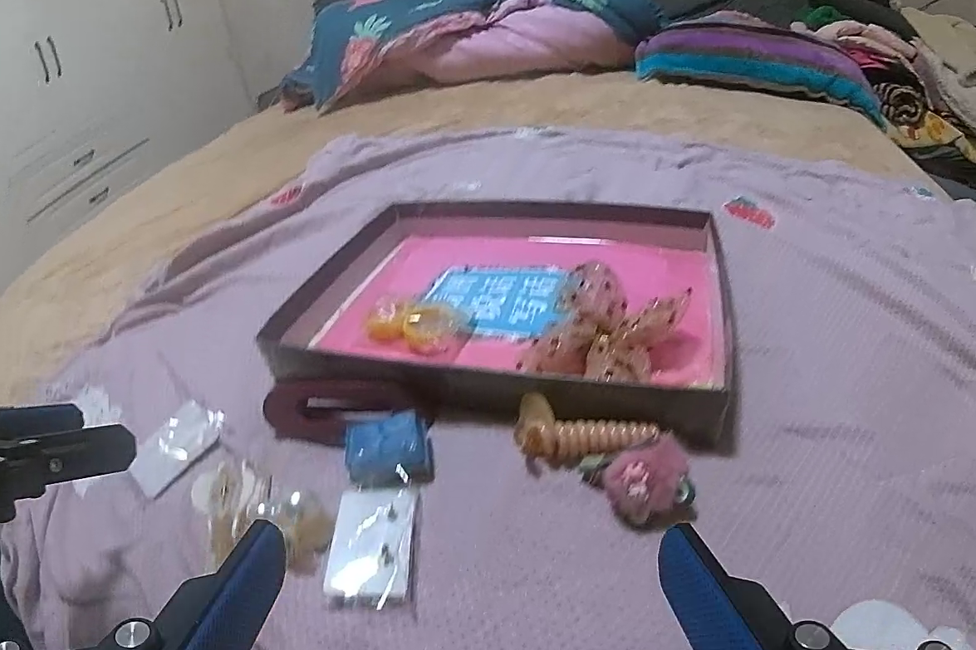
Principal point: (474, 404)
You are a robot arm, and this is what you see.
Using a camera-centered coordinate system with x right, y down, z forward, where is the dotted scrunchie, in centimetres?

(8.1, -3.9, 30.8)

